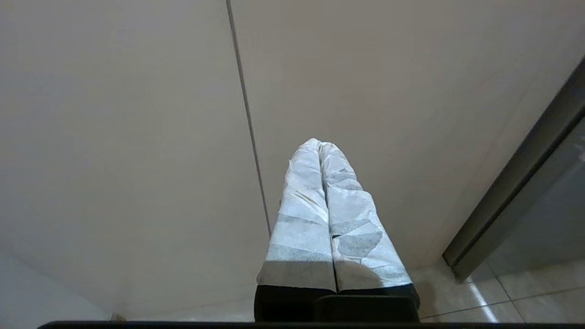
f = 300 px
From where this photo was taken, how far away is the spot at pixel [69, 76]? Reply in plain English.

The scene depth at the spot at pixel [69, 76] is 40.7 centimetres.

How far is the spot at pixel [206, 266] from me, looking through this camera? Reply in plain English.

Looking through the camera, the spot at pixel [206, 266] is about 83.4 centimetres away.

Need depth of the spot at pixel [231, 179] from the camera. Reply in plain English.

The distance from the camera to the spot at pixel [231, 179] is 59.4 centimetres.

